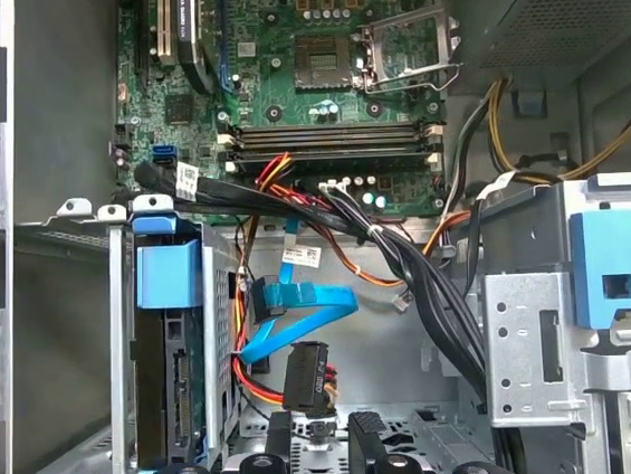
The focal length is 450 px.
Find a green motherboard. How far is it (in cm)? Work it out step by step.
Position in the image: (289, 53)
Opposite edges: (118, 103), (441, 103)
Apparent size = 441 − 118 = 323 px
True size ≈ 24.3 cm
Depth = focal length × true size / apparent size = 450 × 24.3 / 323 = 33.9 cm
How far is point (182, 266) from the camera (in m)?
0.188
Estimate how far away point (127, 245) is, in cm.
19.6
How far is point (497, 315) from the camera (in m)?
0.178
